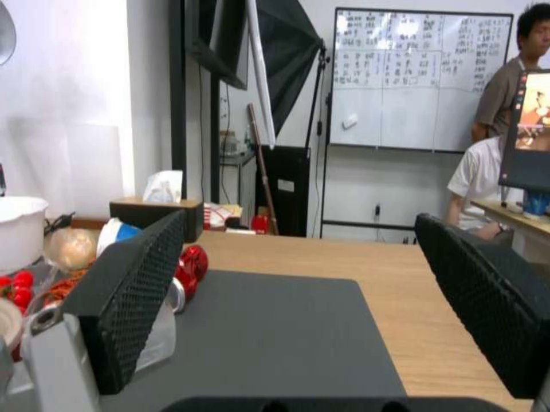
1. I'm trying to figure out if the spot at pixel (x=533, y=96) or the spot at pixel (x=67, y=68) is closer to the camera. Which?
The spot at pixel (x=67, y=68).
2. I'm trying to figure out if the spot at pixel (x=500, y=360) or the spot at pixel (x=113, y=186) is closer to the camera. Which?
The spot at pixel (x=500, y=360).
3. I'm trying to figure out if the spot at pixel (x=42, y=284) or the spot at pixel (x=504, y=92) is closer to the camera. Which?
The spot at pixel (x=42, y=284).
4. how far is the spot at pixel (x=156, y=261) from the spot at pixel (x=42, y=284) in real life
588 mm.
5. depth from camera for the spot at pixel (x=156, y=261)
95 mm.
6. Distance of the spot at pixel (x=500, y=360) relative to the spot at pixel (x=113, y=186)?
910 mm.
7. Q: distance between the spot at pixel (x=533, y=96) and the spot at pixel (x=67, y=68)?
1616 mm.
